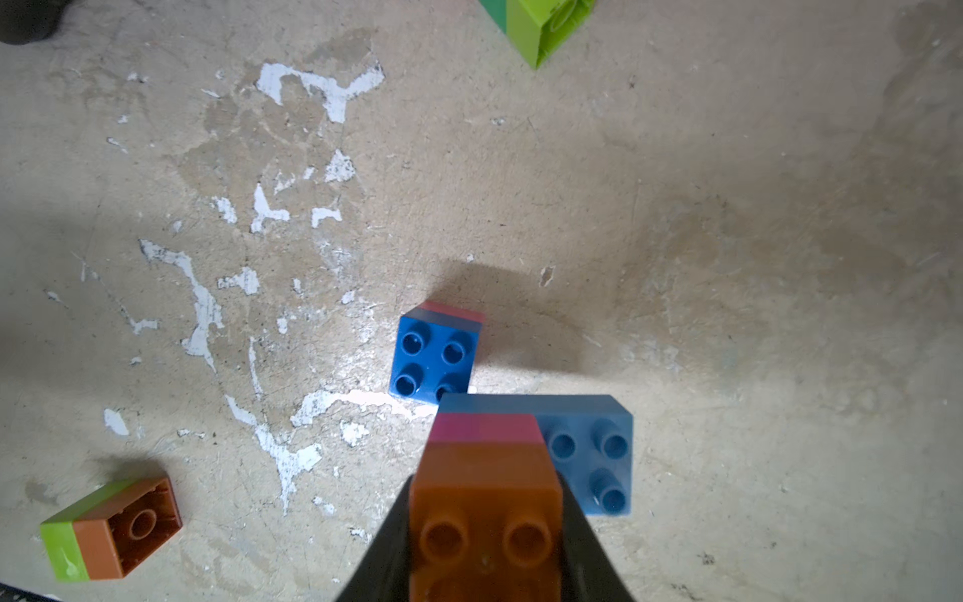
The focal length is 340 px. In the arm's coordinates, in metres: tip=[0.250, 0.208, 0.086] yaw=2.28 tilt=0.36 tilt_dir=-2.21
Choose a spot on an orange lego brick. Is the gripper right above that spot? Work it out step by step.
Orange lego brick: pixel (486, 490)
Spot straight below the gripper: (481, 492)
Gap right in the picture ≈ 0.003 m
Gap up in the picture ≈ 0.017 m
Picture right, in the arm's axes = (cos(yaw), sin(yaw)) = (cos(2.28), sin(2.28)) = (-0.651, 0.759)
Picture up, in the arm's axes = (-sin(yaw), cos(yaw)) = (-0.759, -0.651)
Move = gap right × picture right + gap up × picture up = 0.003 × (-0.651, 0.759) + 0.017 × (-0.759, -0.651) = (-0.015, -0.009) m
New position = tip + move = (0.250, 0.208) + (-0.015, -0.009) = (0.235, 0.199) m
Distance to move = √((-0.015)² + (-0.009)²) = 0.017 m
Lined up (within 0.02 m)? 0.017 < 0.02, so yes
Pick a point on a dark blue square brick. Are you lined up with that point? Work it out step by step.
Dark blue square brick: pixel (436, 343)
Spot straight below the gripper: (481, 492)
Gap right in the picture ≈ -0.021 m
Gap up in the picture ≈ 0.031 m
Picture right, in the arm's axes = (cos(yaw), sin(yaw)) = (cos(2.28), sin(2.28)) = (-0.651, 0.759)
Picture up, in the arm's axes = (-sin(yaw), cos(yaw)) = (-0.759, -0.651)
Move = gap right × picture right + gap up × picture up = -0.021 × (-0.651, 0.759) + 0.031 × (-0.759, -0.651) = (-0.010, -0.036) m
New position = tip + move = (0.250, 0.208) + (-0.010, -0.036) = (0.240, 0.172) m
Distance to move = √((-0.010)² + (-0.036)²) = 0.037 m
Lined up (within 0.02 m)? 0.037 ≥ 0.02, so no
